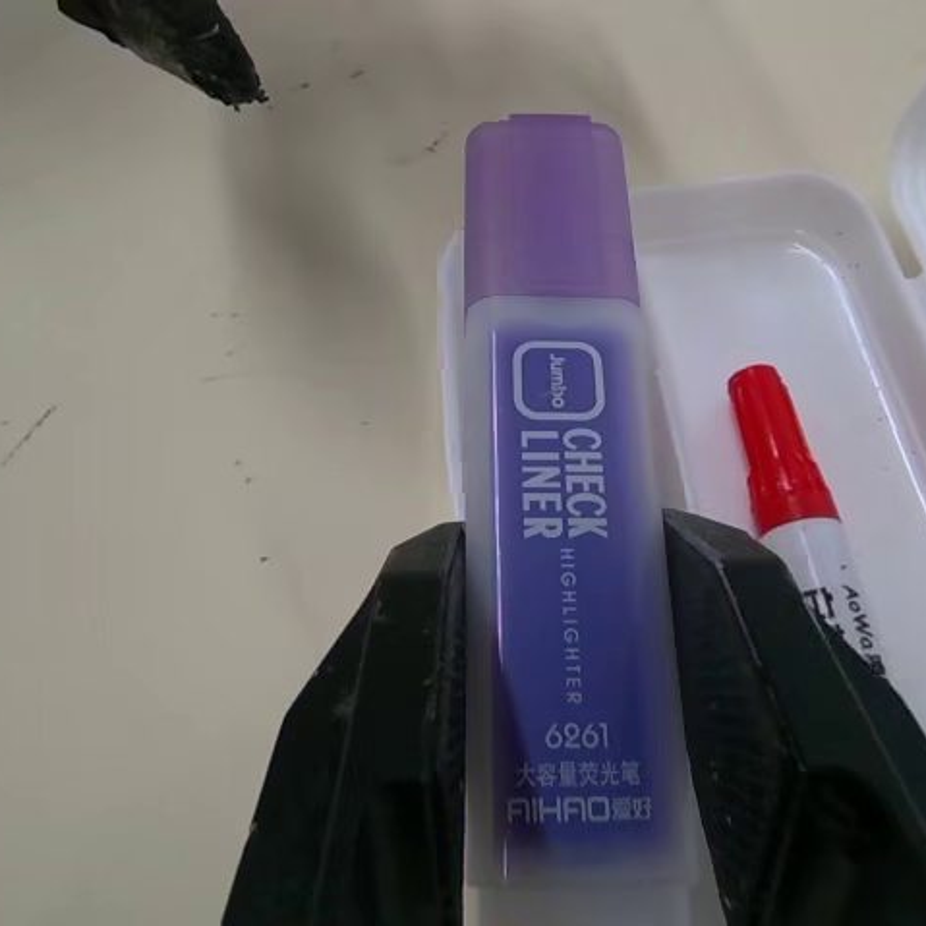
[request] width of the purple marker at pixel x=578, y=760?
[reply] Approx. 2.3 cm.
